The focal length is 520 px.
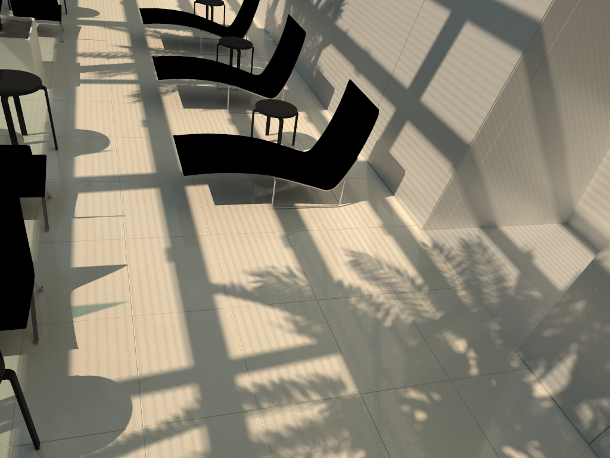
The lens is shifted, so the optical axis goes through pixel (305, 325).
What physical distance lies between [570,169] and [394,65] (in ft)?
8.45

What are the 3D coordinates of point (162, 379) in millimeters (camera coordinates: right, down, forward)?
(-1074, 405, 3909)

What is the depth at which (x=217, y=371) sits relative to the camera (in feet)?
13.3

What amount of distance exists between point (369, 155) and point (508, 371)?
3.88 meters

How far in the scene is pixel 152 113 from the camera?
731 cm

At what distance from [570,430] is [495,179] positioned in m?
3.00

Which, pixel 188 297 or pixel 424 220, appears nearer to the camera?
pixel 188 297

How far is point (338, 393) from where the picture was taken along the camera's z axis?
406 centimetres

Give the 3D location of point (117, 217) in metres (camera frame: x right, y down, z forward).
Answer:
(-1.93, -1.12, 5.35)

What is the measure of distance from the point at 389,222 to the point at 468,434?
295 centimetres

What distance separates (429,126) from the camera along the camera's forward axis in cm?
601

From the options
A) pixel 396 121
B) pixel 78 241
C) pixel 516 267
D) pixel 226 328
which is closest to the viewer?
pixel 226 328

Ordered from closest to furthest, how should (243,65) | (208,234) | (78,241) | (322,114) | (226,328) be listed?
(226,328) → (78,241) → (208,234) → (322,114) → (243,65)

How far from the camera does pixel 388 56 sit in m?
6.86

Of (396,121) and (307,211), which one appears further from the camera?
(396,121)

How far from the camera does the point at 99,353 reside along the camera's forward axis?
13.1 ft

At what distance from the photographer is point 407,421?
395 cm

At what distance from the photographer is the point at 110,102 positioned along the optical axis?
7.37 meters

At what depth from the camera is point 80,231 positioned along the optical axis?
5.09 m

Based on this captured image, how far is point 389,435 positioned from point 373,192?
3669 mm

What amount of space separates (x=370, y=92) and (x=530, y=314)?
3982 mm

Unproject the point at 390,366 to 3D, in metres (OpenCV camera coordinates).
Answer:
(0.72, 0.34, 4.35)

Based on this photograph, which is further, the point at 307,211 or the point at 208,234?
the point at 307,211
